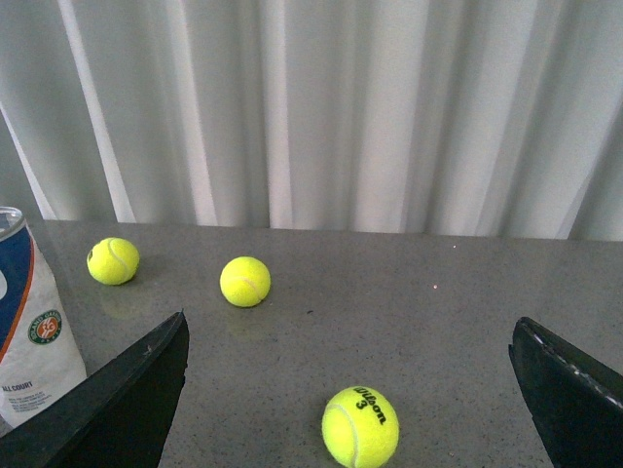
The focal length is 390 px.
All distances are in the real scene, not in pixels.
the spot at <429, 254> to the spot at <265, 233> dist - 0.29 m
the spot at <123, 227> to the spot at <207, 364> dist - 0.39 m
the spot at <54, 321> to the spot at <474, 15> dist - 0.64 m
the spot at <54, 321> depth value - 0.32 m
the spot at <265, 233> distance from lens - 0.71 m
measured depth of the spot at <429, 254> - 0.66 m
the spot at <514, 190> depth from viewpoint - 0.70 m
